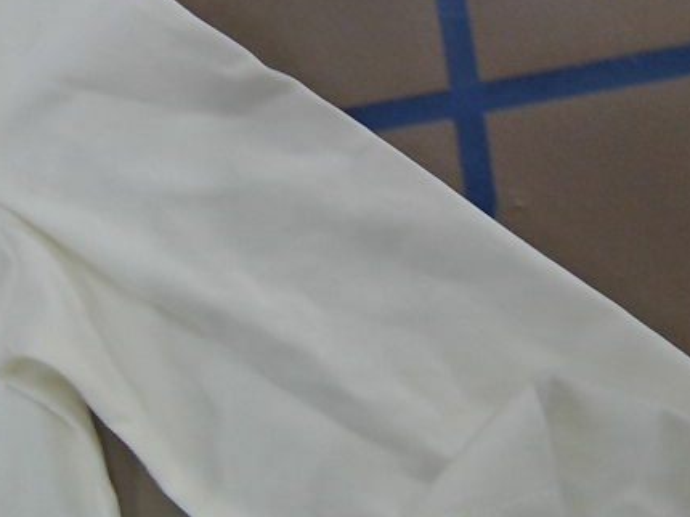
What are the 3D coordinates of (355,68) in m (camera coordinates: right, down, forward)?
(0.004, -0.068, 0.263)

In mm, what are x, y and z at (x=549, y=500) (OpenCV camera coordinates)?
(49, 58, 181)

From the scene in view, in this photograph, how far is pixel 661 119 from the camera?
9.56 inches

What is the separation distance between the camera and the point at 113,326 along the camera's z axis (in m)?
0.267

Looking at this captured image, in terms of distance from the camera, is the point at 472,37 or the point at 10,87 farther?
the point at 10,87

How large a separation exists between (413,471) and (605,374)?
0.219 feet

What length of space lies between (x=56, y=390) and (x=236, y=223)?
0.092 m

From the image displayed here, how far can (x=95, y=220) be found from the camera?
26.8cm

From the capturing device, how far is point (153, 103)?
263mm

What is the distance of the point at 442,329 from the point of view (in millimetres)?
241

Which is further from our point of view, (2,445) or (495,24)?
(2,445)

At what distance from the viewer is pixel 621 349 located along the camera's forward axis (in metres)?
0.231

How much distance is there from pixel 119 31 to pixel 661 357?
21.0 centimetres

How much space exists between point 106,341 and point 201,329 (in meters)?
0.037

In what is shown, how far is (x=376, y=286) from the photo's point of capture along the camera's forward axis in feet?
0.813

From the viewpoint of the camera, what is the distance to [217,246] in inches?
10.13

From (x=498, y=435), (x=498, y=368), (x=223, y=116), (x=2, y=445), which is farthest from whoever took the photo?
(x=2, y=445)

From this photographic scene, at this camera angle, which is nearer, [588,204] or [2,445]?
[588,204]

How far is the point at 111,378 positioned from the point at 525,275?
0.479 feet

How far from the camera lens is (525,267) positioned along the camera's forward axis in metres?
0.236

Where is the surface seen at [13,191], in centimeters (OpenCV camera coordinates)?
(-12.5, -2.5, 27.5)

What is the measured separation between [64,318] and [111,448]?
0.171 ft

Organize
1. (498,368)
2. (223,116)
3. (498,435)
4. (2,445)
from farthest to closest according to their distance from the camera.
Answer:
1. (2,445)
2. (223,116)
3. (498,368)
4. (498,435)
